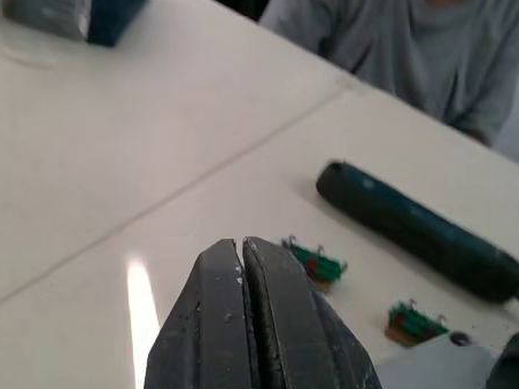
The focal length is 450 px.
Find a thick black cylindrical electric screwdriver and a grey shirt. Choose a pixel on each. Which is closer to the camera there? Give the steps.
Thick black cylindrical electric screwdriver: pixel (463, 257), depth ~ 34.4 cm
Grey shirt: pixel (350, 2), depth ~ 81.9 cm
Compare the depths: 34.4 < 81.9
Closer to the camera: thick black cylindrical electric screwdriver
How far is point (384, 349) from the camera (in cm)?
28.9
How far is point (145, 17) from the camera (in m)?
0.587
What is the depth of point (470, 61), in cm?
86.4
